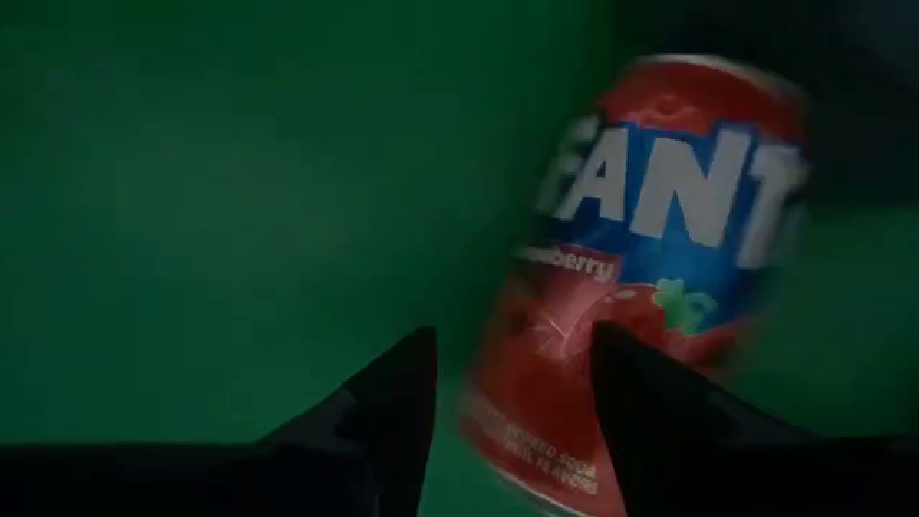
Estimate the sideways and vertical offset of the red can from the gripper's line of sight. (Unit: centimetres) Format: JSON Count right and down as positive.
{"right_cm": 3, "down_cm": -1}
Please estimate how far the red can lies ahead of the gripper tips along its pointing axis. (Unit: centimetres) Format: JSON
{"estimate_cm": 1}
